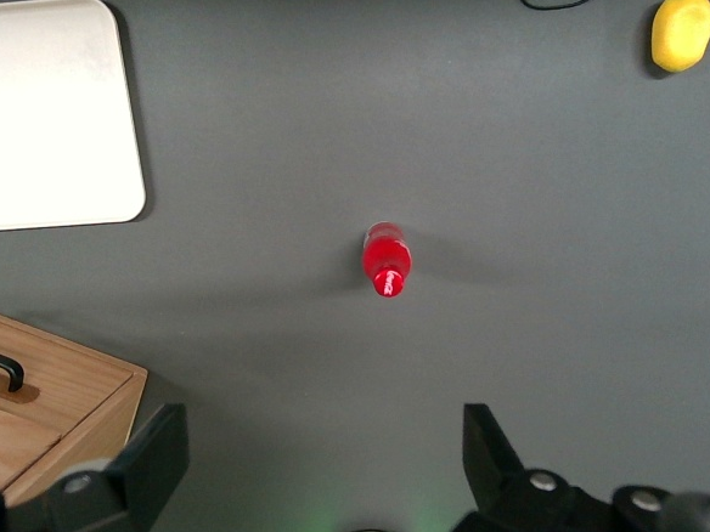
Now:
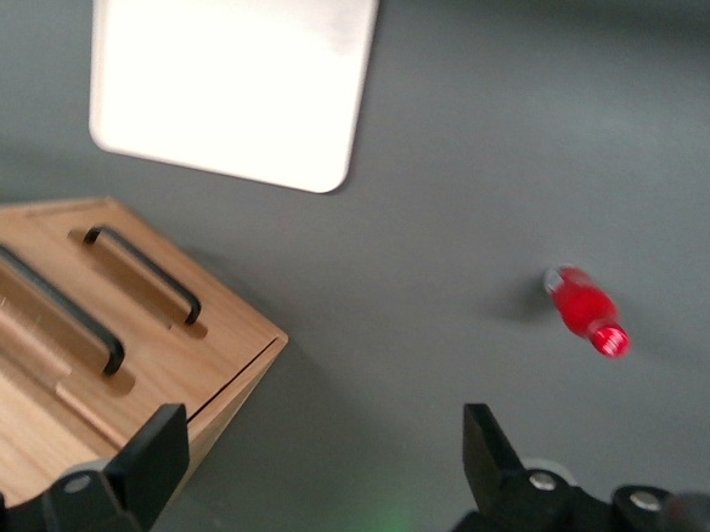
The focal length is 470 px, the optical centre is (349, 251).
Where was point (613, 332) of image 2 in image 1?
[388, 273]
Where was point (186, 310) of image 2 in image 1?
[6, 377]
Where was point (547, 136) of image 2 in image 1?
[321, 108]
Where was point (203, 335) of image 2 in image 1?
[34, 397]
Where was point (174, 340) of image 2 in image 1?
out of view
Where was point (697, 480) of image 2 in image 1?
[557, 384]
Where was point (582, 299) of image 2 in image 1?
[375, 250]
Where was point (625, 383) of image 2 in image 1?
[469, 316]
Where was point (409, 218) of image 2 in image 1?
[221, 220]
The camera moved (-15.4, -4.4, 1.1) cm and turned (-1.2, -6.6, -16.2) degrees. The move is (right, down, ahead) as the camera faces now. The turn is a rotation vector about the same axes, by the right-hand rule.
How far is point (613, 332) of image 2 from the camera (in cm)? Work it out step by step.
Same point in image 1: (388, 273)
Lens distortion: small
With the camera's turn undone = (388, 273) rotated by (1.2, 6.6, 16.2) degrees = (436, 281)
Disparity in x = 436 − 613 = -177 px
Pixels from centre = 436 − 349 = 87 px
Depth = (focal length × move right − pixels from centre × move ahead) / disparity = (470 × (-15.4) − 87 × 1.1) / (-177) = (-7238 − 95.7) / (-177) = -7333.7 / (-177) = 41.4 cm
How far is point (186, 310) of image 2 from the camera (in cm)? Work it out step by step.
Same point in image 1: (6, 377)
Lens distortion: small
With the camera's turn undone = (6, 377) rotated by (1.2, 6.6, 16.2) degrees = (65, 272)
Disparity in x = 65 − 186 = -121 px
Pixels from centre = 65 − 349 = -284 px
Depth = (focal length × move right − pixels from centre × move ahead) / disparity = (470 × (-15.4) − (-284) × 1.1) / (-121) = (-7238 − (-312.4)) / (-121) = -6925.6 / (-121) = 57.2 cm
